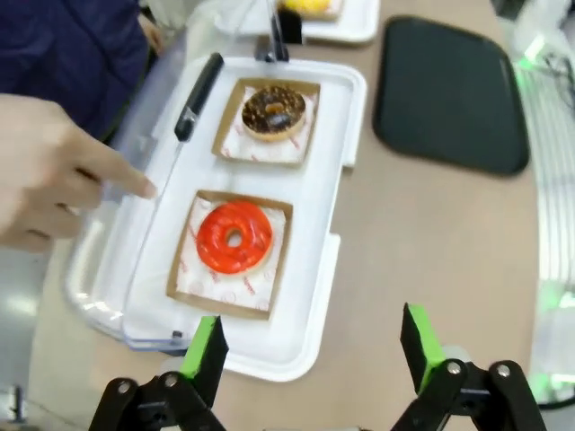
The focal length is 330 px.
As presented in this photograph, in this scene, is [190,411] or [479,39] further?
[479,39]

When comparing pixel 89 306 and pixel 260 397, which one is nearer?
pixel 89 306

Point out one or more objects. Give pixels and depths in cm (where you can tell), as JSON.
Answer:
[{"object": "brown cardboard holder", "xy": [220, 308]}, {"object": "raised clear lid", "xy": [136, 270]}, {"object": "table", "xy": [422, 252], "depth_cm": 38.8}, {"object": "chocolate donut", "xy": [274, 111], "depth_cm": 44.3}]

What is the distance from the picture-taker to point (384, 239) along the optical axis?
1.307 feet

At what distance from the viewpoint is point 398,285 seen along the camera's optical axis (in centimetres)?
37.8

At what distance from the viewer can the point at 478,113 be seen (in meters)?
0.45

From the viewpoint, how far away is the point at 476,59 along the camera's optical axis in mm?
496

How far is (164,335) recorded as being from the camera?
37.0cm

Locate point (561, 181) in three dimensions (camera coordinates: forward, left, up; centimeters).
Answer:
(54.1, -61.7, 8.7)

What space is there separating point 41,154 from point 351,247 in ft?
1.13

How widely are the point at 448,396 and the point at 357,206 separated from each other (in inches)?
13.89

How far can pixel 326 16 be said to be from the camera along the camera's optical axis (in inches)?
20.97

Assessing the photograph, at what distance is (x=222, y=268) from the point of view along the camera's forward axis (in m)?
0.37

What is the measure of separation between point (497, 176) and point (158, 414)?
1.631ft

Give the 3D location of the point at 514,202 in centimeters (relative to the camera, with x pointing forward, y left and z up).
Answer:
(39.6, -33.2, 2.6)

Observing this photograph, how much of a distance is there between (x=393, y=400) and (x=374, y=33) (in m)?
0.57

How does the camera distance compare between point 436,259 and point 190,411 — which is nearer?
point 190,411

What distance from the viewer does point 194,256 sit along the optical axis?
0.40 meters
